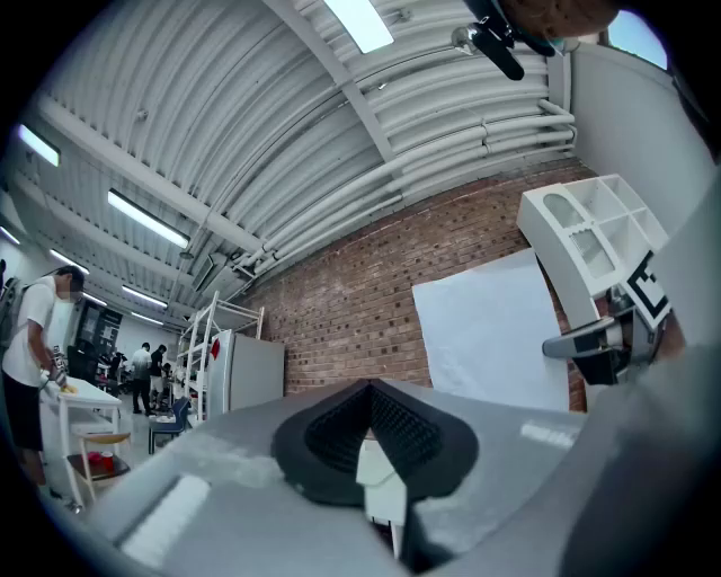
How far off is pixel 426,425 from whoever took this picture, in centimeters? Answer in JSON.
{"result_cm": 5.6}
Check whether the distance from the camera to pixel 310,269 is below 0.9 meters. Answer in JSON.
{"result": false}
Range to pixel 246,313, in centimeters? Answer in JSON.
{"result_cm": 174.6}
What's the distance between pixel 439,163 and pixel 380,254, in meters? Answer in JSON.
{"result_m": 0.862}
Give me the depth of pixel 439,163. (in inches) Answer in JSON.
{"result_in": 41.1}
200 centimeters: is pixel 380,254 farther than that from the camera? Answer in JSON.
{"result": false}
